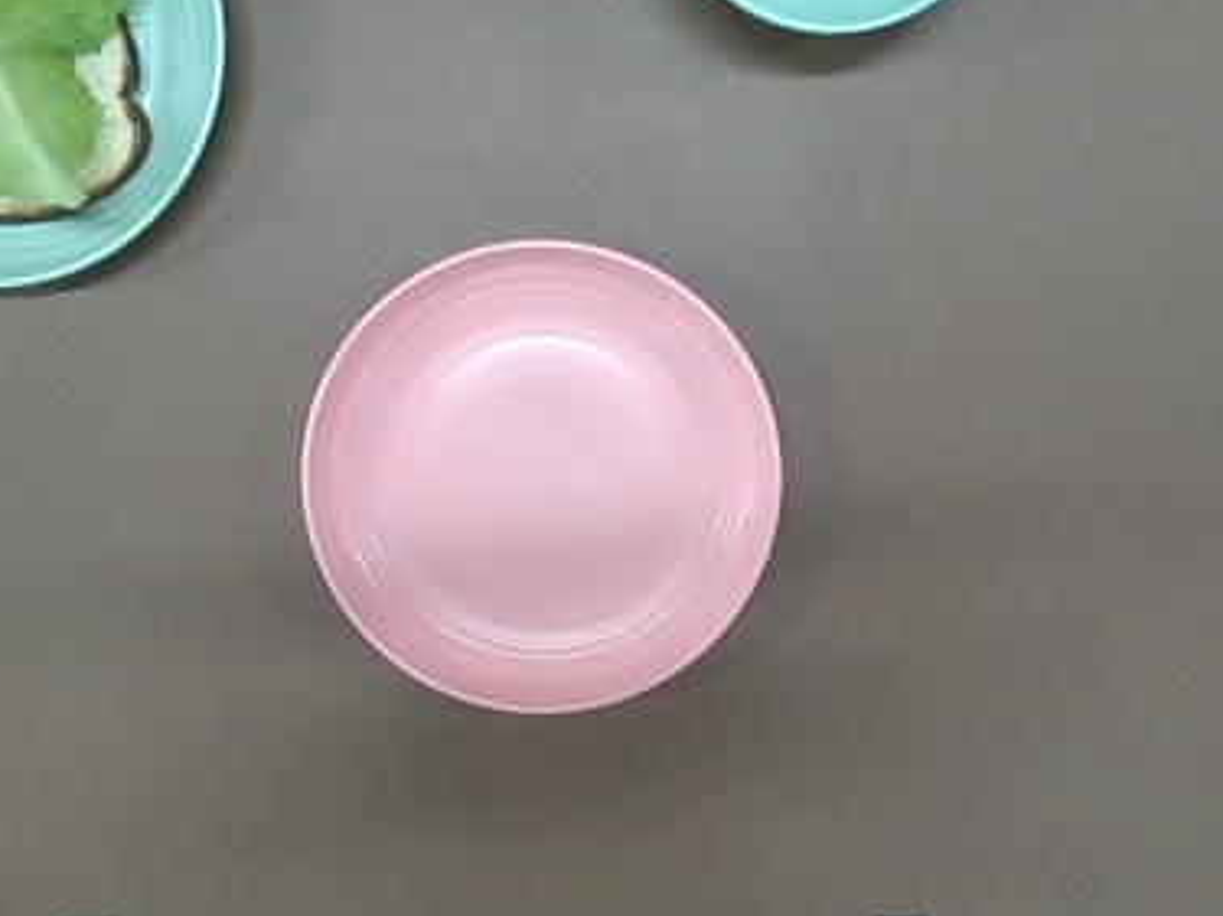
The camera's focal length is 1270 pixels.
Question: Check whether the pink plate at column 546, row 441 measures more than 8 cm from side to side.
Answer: Yes.

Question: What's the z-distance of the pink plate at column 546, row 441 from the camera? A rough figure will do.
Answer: The pink plate at column 546, row 441 sits about 54 cm away.

